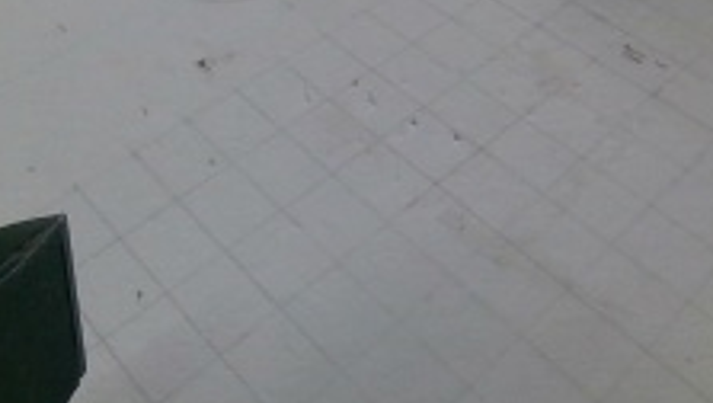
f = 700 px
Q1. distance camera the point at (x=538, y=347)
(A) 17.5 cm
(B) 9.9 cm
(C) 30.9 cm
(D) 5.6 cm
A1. (A)

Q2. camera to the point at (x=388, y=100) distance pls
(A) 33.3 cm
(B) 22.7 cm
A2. (B)

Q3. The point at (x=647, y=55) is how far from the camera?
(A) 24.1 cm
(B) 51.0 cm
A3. (A)

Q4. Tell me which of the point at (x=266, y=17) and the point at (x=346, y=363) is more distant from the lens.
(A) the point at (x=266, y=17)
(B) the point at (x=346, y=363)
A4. (A)

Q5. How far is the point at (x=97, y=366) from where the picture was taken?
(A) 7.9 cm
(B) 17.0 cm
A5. (B)

